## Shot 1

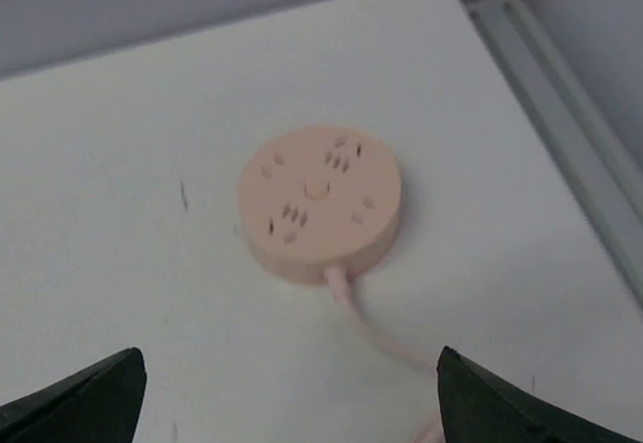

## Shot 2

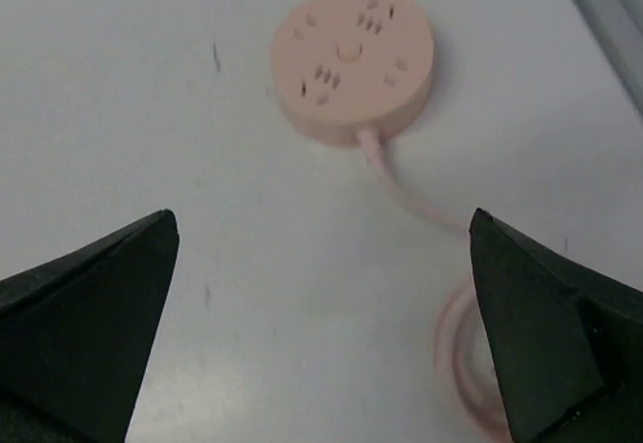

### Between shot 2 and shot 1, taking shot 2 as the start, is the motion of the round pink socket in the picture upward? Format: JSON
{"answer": "no"}

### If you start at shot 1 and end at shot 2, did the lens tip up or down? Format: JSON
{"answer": "down"}

